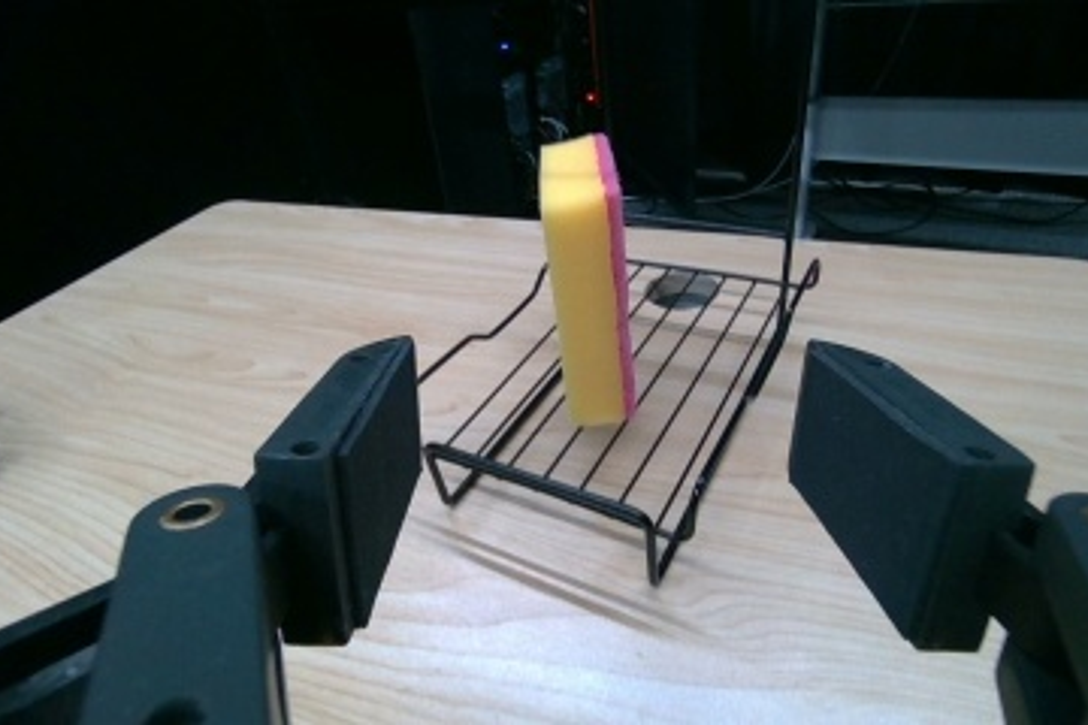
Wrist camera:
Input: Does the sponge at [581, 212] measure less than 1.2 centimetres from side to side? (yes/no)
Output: No
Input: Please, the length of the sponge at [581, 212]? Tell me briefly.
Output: Probably 12.5 centimetres.
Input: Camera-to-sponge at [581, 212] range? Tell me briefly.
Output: 23.8 centimetres.
